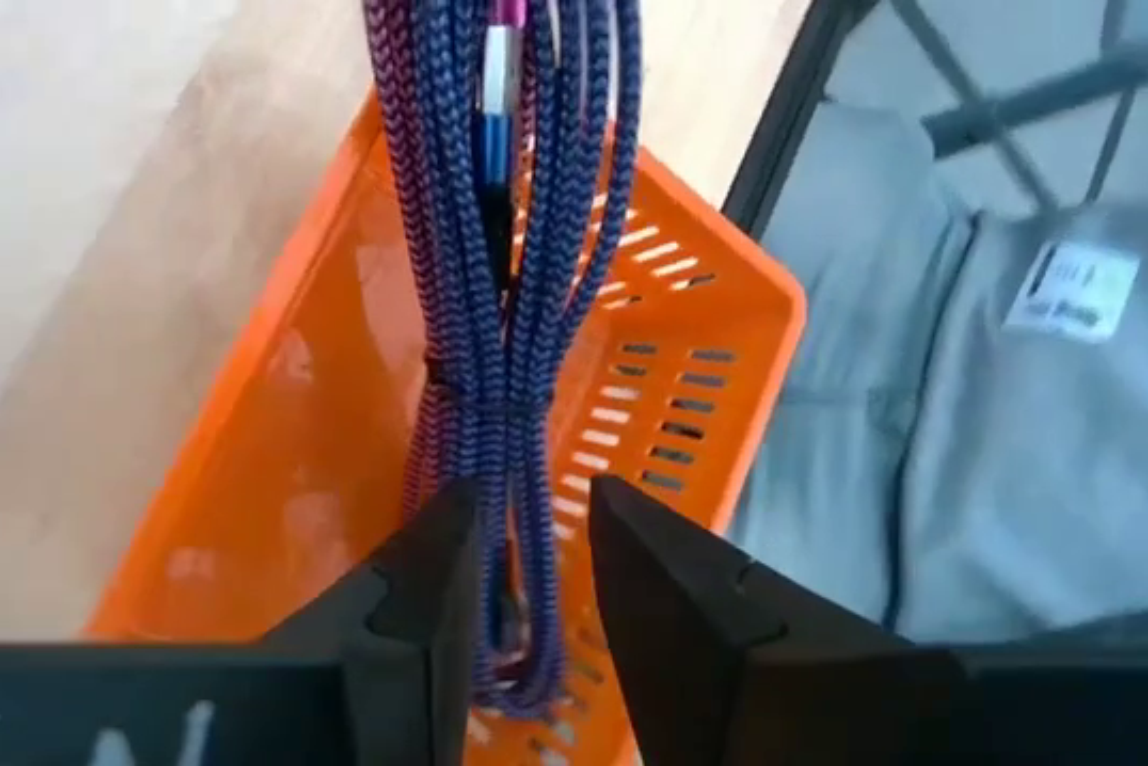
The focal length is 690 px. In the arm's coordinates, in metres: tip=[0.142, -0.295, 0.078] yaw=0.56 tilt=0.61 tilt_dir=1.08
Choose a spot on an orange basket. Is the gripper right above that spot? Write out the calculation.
Orange basket: pixel (301, 427)
Where the gripper would land: (344, 446)
Offset right in the picture ≈ -0.011 m
Offset up in the picture ≈ 0.005 m
Picture right, in the arm's axes = (cos(yaw), sin(yaw)) = (cos(0.56), sin(0.56)) = (0.847, 0.531)
Picture up, in the arm's axes = (-sin(yaw), cos(yaw)) = (-0.531, 0.847)
Move = offset right × picture right + offset up × picture up = -0.011 × (0.847, 0.531) + 0.005 × (-0.531, 0.847) = (-0.012, -0.002) m
New position = tip + move = (0.142, -0.295) + (-0.012, -0.002) = (0.130, -0.297) m
Distance to move = √((-0.012)² + (-0.002)²) = 0.012 m
Lined up (within 0.02 m)? 0.012 < 0.02, so yes
